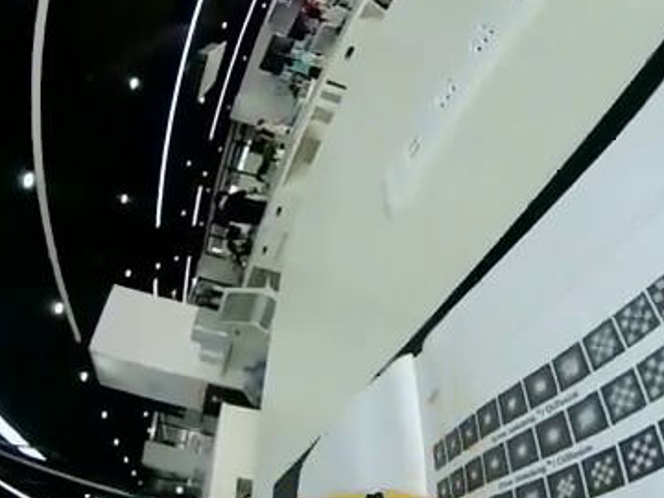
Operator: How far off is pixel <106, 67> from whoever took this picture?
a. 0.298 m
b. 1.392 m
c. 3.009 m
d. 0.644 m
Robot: c.
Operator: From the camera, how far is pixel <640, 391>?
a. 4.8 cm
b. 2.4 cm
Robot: a.
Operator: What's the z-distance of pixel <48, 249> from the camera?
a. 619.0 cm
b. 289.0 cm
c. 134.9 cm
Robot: b.
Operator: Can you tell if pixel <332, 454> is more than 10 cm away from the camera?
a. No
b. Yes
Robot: b.
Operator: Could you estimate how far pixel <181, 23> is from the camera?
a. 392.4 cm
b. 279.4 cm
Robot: a.
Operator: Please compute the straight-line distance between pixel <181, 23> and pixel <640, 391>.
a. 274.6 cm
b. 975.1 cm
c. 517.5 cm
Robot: c.
